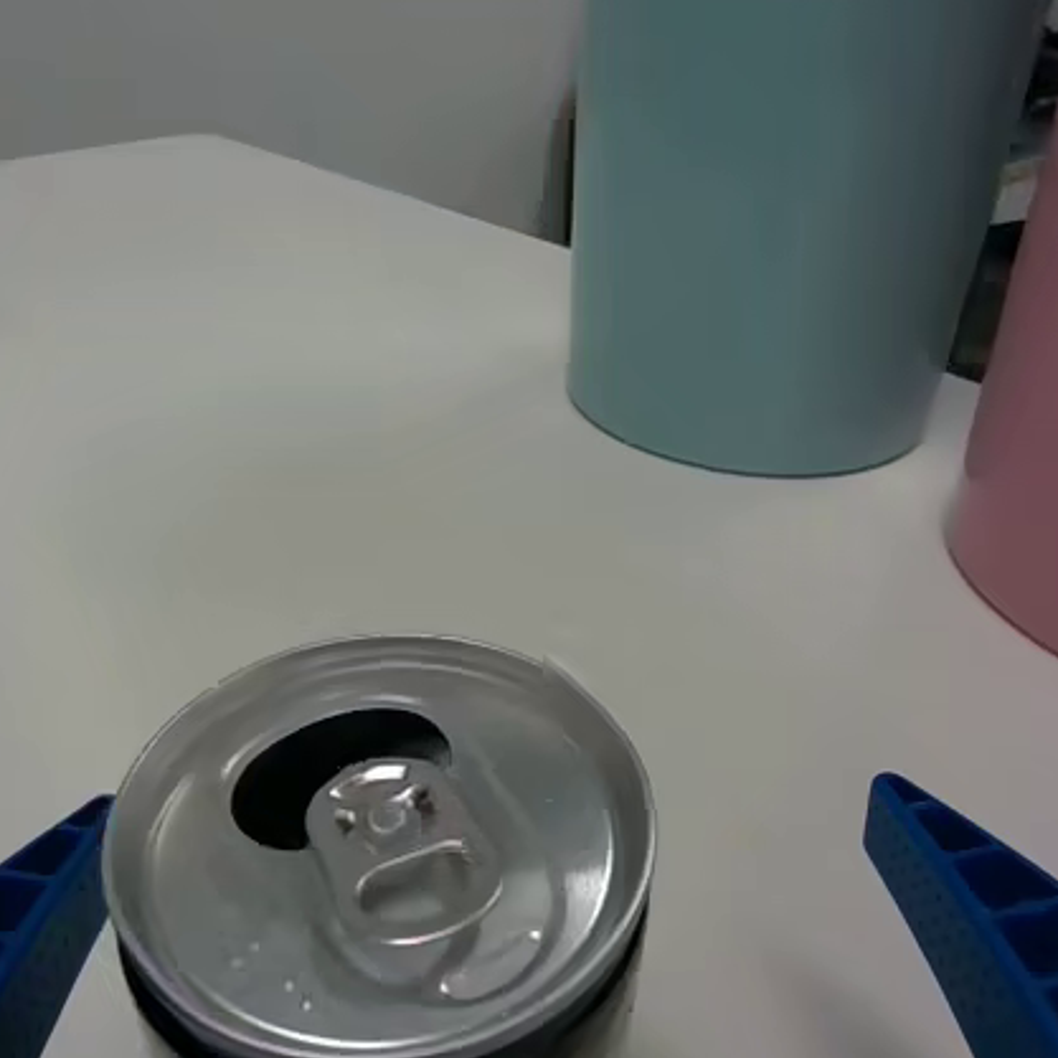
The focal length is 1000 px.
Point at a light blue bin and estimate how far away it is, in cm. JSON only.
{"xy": [818, 69], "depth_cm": 28.9}
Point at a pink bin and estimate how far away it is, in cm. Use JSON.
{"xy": [1051, 374], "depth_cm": 26.2}
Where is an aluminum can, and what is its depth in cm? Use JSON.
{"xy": [381, 945], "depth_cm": 8.5}
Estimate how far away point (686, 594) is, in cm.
30.2
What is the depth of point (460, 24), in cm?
158.5
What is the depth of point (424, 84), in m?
1.59
